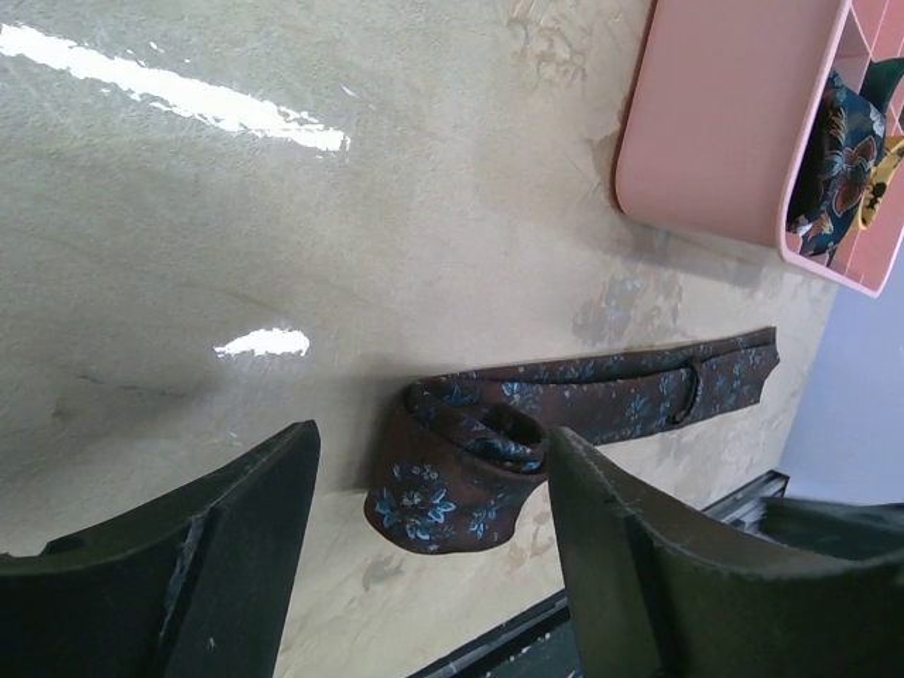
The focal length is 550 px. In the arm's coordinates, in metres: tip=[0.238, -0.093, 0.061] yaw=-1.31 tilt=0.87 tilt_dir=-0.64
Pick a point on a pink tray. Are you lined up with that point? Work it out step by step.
Pink tray: at (732, 74)
Going straight down, the gripper lands at: (325, 374)
Gap right in the image ≈ 0.167 m
Gap up in the image ≈ 0.101 m
Image right, in the arm's axes = (cos(yaw), sin(yaw)) = (cos(-1.31), sin(-1.31)) = (0.258, -0.966)
Image up, in the arm's axes = (-sin(yaw), cos(yaw)) = (0.966, 0.258)
Move = gap right × image right + gap up × image up = 0.167 × (0.258, -0.966) + 0.101 × (0.966, 0.258) = (0.141, -0.135) m
Target = tip + move = (0.238, -0.093) + (0.141, -0.135) = (0.379, -0.228) m
Length of the move = √(0.141² + (-0.135)²) = 0.195 m
Lined up (within 0.02 m)? 0.195 ≥ 0.02, so no
